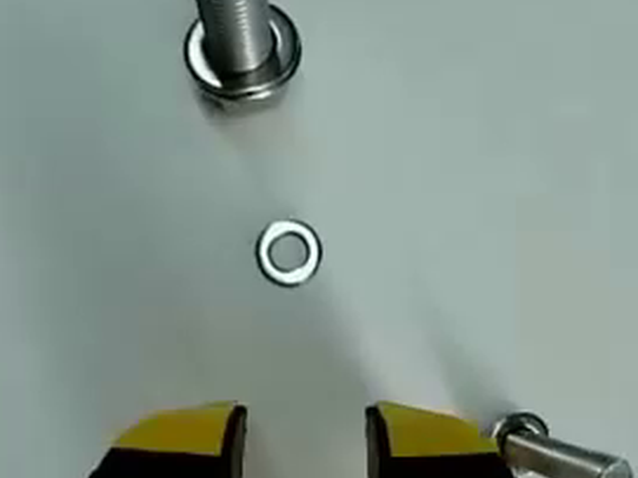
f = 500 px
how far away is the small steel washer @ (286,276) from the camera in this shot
14.3 cm
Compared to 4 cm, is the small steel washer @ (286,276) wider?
No
